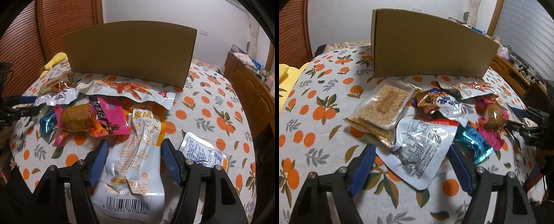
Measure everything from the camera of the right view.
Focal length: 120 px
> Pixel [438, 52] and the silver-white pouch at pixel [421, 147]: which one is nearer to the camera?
Looks like the silver-white pouch at pixel [421, 147].
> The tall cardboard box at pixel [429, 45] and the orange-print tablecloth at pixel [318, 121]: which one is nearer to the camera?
Looks like the orange-print tablecloth.
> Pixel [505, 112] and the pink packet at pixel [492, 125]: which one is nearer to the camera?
Looks like the pink packet at pixel [492, 125].
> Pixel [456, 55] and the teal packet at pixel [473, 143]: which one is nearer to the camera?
Looks like the teal packet at pixel [473, 143].
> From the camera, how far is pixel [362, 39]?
The camera is 155.9 centimeters from pixel [362, 39].
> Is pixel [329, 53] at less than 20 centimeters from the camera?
No
